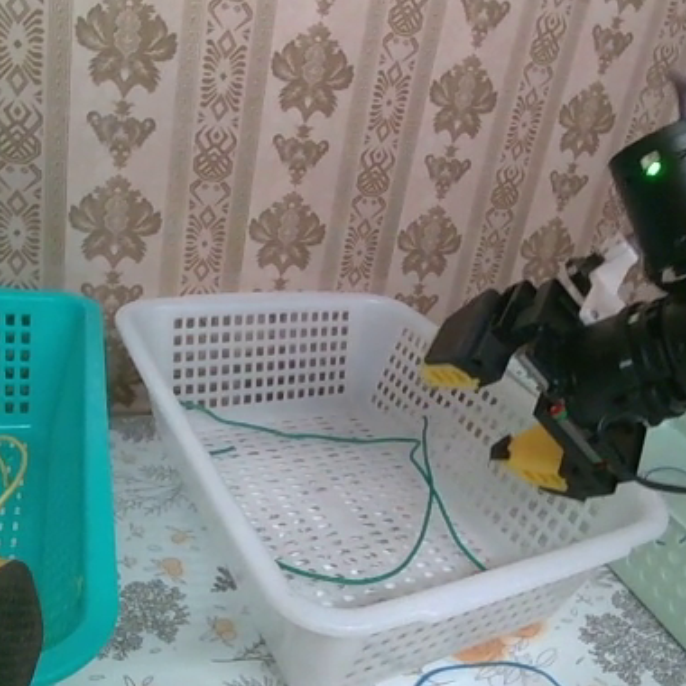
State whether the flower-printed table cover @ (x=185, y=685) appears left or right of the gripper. left
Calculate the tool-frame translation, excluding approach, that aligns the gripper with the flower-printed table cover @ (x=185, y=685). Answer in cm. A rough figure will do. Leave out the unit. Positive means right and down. -10, 26
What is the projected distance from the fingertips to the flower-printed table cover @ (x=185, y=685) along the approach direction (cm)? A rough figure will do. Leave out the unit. 18
